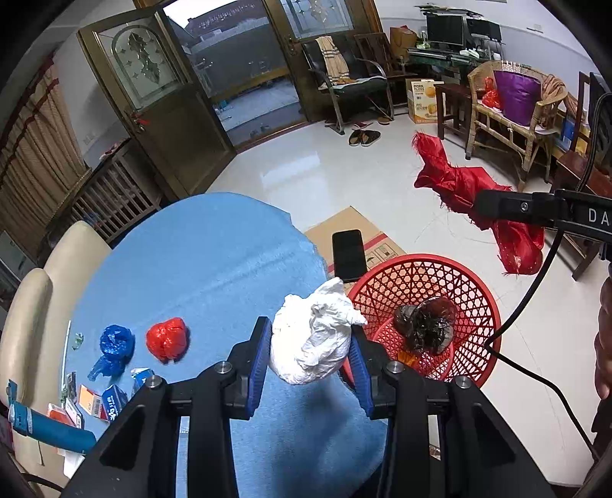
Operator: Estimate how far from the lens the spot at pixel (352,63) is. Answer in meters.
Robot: 1.730 meters, roughly.
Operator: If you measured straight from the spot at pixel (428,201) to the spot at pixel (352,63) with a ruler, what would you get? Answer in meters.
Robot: approx 1.809 meters
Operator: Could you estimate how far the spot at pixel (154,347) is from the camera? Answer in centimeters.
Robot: Roughly 28.0 centimeters.
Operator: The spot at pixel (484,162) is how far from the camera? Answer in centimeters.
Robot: It's 122.5 centimeters away.
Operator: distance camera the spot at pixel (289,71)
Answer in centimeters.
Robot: Estimated at 189.8 centimeters.
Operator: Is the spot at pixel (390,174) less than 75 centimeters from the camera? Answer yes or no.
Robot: No.
